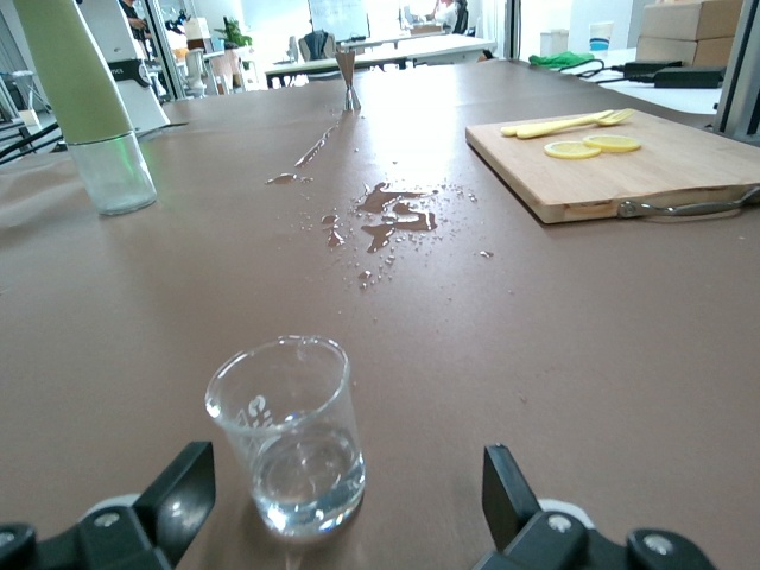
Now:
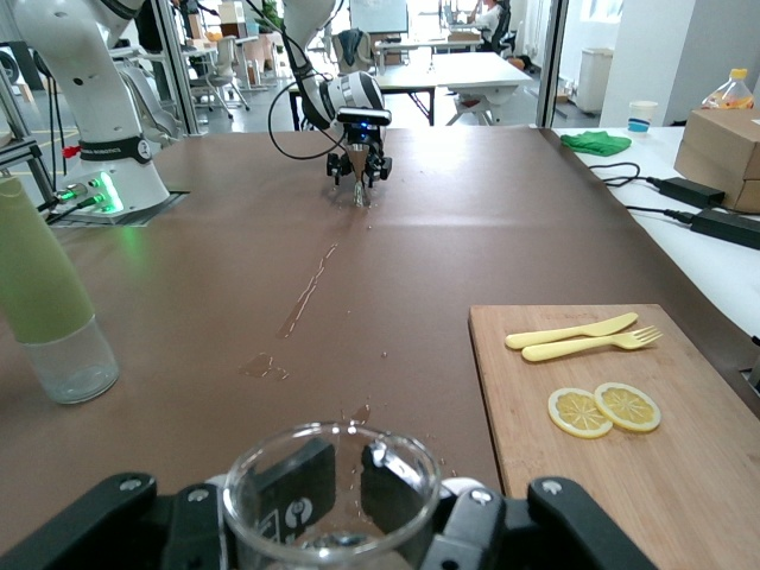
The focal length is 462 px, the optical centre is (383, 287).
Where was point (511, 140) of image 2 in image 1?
[483, 68]
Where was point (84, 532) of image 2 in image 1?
on the gripper
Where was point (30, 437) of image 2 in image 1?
[86, 230]
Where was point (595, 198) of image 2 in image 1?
[567, 83]
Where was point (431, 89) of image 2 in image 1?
[401, 61]
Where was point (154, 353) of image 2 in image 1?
[185, 186]
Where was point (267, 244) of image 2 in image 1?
[271, 134]
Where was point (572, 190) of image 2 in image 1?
[545, 82]
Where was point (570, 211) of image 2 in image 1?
[545, 90]
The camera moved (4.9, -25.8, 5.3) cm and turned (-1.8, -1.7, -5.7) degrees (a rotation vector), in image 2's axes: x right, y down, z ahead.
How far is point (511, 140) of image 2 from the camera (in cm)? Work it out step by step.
Match in image 1: (483, 68)
Lens distortion: small
Corrected for the turn = (483, 68) rotated by (1.8, 1.7, 5.7) degrees = (522, 60)
Disparity in y = 60 − 140 = -80 px
Pixels from centre = 60 − 287 = -227 px
Depth = (focal length × move down − pixels from centre × move ahead) / disparity = (462 × (-25.8) − (-227) × 5.3) / (-80) = (-11919.6 − (-1203.1)) / (-80) = -10716.5 / (-80) = 134.0 cm
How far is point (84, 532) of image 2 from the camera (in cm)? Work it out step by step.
Match in image 1: it moves with the camera, so can't triangulate
Depth ≈ 8.6 cm
